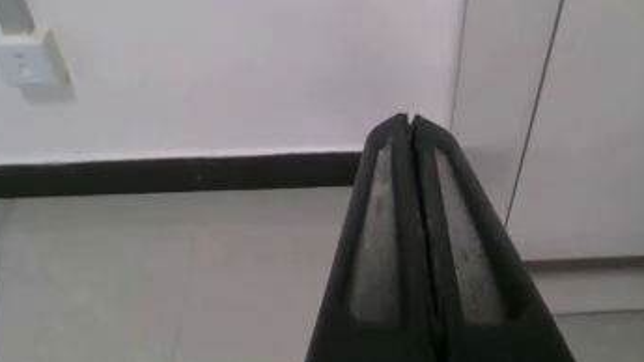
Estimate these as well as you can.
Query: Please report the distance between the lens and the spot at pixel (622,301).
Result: 698 mm
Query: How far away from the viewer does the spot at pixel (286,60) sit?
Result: 698 mm
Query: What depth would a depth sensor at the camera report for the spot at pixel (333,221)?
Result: 784 mm
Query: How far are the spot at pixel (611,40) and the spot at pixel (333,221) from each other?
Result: 439 mm
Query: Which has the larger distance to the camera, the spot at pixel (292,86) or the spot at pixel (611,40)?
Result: The spot at pixel (292,86)
